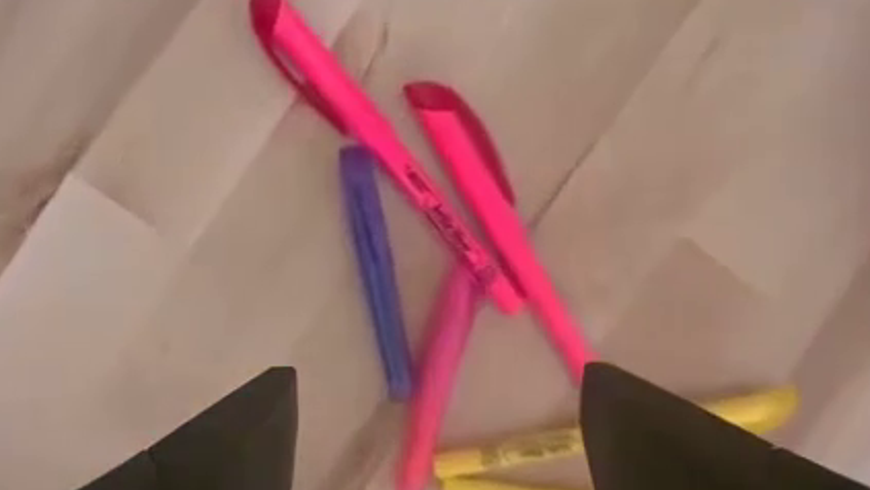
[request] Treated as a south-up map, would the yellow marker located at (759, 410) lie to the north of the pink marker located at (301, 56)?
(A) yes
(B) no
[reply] A
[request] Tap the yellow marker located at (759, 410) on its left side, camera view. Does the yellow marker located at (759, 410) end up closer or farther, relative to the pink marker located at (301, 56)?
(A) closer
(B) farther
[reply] B
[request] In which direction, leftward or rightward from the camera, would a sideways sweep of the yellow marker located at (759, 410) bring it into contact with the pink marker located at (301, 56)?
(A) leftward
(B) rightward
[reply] A
